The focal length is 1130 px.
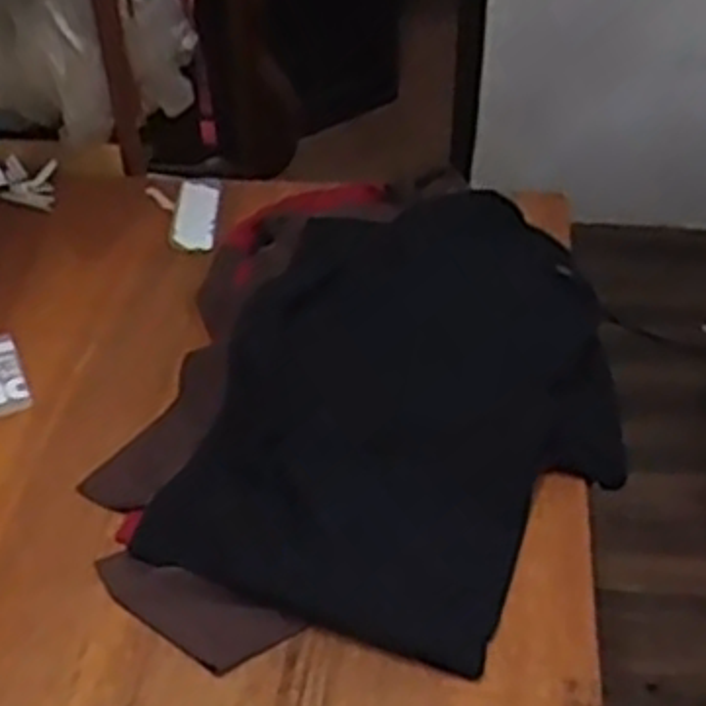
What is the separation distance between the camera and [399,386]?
1122 mm

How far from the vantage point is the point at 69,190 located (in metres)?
1.502

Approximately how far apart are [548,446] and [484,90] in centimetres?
169.0

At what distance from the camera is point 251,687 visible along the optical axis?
92.1 centimetres

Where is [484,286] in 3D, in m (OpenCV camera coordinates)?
(0.139, -0.068, 1.239)

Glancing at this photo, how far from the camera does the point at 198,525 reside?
102.5 centimetres

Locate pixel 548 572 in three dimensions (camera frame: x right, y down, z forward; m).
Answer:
(0.180, 0.202, 1.027)

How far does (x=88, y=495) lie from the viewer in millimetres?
1088

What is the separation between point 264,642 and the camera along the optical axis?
96.2 centimetres

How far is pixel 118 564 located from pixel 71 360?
1.010 feet

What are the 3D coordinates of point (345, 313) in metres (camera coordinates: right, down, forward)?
(-0.008, -0.036, 1.122)

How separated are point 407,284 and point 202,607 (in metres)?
0.402

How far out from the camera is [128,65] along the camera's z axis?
1496 mm

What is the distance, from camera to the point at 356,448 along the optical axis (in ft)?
3.514

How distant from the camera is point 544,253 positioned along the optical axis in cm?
130.6

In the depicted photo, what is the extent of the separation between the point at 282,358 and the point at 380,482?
0.486 feet

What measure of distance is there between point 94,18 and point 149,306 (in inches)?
14.93

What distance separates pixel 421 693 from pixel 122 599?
11.25 inches
